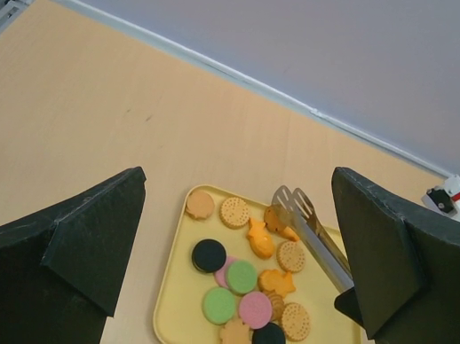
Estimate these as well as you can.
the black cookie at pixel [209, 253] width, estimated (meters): 0.047
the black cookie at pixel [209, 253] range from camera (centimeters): 47.4
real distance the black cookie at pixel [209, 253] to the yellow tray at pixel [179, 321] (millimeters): 90
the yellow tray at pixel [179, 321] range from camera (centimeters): 42.7
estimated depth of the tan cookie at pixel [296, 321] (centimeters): 47.9
